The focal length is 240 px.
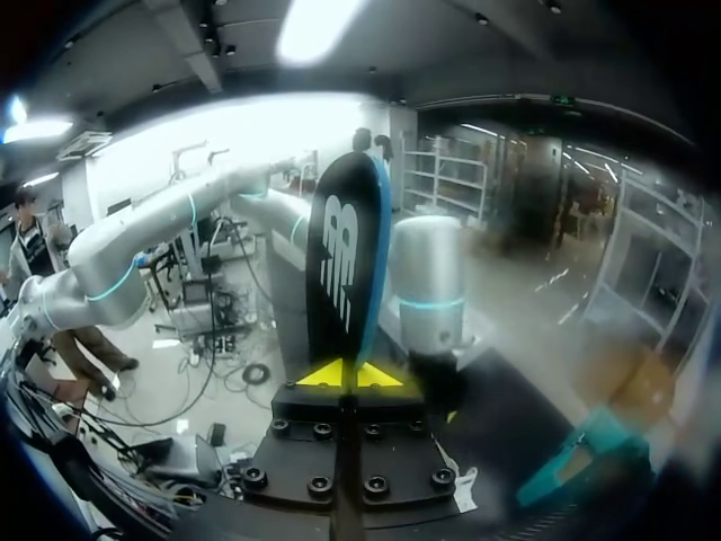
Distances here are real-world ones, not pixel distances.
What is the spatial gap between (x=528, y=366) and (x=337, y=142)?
4641 mm

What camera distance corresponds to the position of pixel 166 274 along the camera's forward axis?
8.777 feet

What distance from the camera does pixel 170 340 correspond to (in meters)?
1.657

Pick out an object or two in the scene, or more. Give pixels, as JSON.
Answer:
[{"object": "bendy insole", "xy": [344, 276]}]

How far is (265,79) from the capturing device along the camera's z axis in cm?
304.3

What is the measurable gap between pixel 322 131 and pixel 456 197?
276.8cm

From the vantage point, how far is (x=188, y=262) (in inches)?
69.60

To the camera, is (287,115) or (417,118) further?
(417,118)

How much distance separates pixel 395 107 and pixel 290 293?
197.24 inches

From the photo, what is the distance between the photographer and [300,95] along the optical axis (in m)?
3.455

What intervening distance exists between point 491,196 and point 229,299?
142.36 inches

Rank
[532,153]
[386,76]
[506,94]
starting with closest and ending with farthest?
[506,94] → [532,153] → [386,76]

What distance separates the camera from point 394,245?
32.6cm

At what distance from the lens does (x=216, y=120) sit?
9.949ft

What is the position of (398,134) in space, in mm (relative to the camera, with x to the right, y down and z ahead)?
(996, -3009, 4536)

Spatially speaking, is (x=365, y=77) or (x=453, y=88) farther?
(x=365, y=77)

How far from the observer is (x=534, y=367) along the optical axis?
1.446 metres

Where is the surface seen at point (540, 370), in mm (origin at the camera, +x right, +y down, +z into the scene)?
(1578, 827, 1412)
